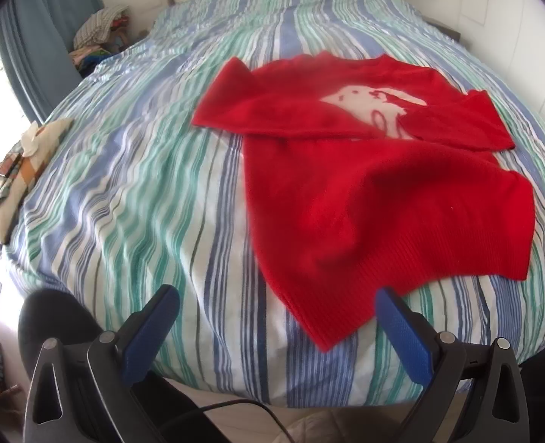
In terms of distance to the camera, between pixel (361, 365) and pixel (139, 187) the larger belongs to pixel (139, 187).
Pixel (428, 163) sits 18.3 cm from the camera.
Going straight from pixel (447, 112) to pixel (361, 365) covers 35.6 cm.
Measured from the camera, the farther of pixel (447, 112) and pixel (283, 182) is pixel (447, 112).
